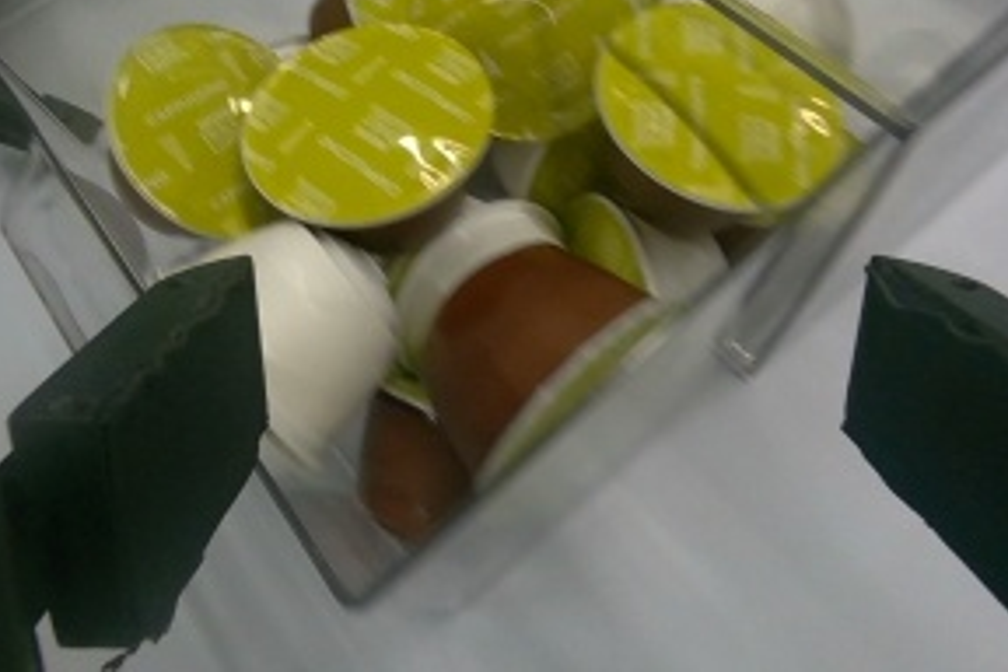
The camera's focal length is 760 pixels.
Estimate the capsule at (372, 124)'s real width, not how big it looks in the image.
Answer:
5.3cm wide.
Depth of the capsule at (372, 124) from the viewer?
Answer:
Its depth is about 15.6cm.
